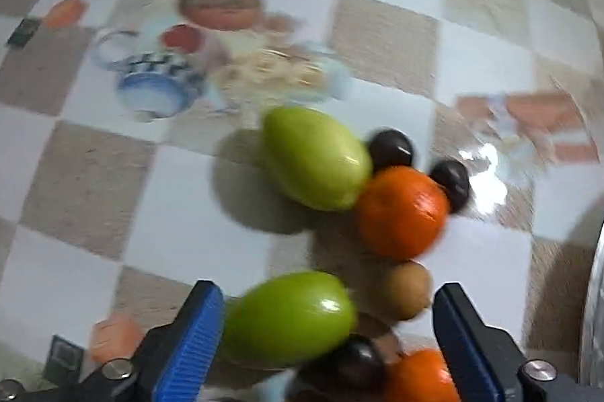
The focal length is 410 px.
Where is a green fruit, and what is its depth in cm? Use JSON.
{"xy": [315, 158], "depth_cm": 16.5}
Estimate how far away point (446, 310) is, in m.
0.101
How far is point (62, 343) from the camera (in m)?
0.155
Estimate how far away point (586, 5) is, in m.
0.267
